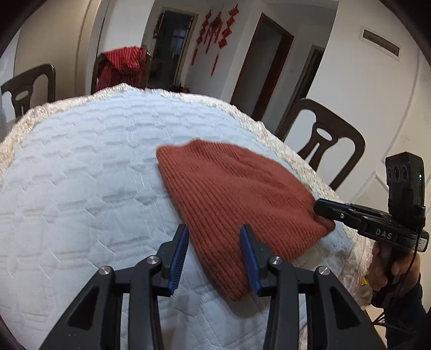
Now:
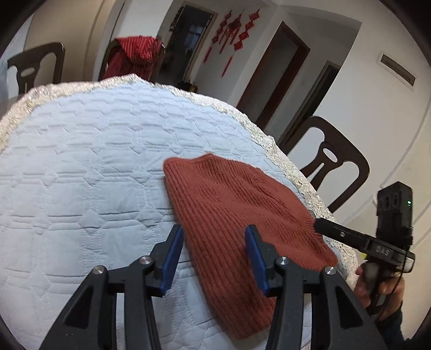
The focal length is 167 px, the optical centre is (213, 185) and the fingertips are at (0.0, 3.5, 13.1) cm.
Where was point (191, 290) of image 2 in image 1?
[188, 259]
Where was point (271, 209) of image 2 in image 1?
[258, 177]
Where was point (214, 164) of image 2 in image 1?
[201, 147]
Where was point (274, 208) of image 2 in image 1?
[260, 176]
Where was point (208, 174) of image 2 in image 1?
[197, 156]
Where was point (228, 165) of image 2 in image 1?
[215, 147]
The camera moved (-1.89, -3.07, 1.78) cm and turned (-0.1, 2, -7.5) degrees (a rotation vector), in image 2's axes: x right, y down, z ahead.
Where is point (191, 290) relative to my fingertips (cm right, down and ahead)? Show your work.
In image 1: (188, 259)
Lens distortion: too large to triangulate
Depth by eye ~ 12.3 cm
Right of the camera ~ -1.9 cm
Down from the camera ~ 9.1 cm
From the fingertips = (right, down, depth) - fingertips = (-1.9, 9.1, 12.3) - (0.0, 3.5, 13.1) = (-1.9, 5.6, -0.8) cm
Between the fingers? no
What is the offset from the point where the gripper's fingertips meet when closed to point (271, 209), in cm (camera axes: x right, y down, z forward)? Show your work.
In image 1: (258, 177)
Lens distortion: small
Without the rotation = (258, 177) rotated by (0.1, -2, 7.5) degrees = (252, 182)
Shift in y = 182 - 209 = -27 px
Pixels from centre = 182 - 185 = -3 px
Depth = (focal length * move down - pixels from centre * move ahead) / shift = (167 * (-3.07) - (-3) * 1.78) / (-27) = (-512.69 - (-5.34)) / (-27) = -507.35 / (-27) = 18.8 cm
Right of the camera ~ 6.9 cm
Down from the camera ~ 2.8 cm
From the fingertips = (right, down, depth) - fingertips = (6.9, 2.8, 18.8) - (0.0, 3.5, 13.1) = (6.9, -0.7, 5.7) cm
Between the fingers? no
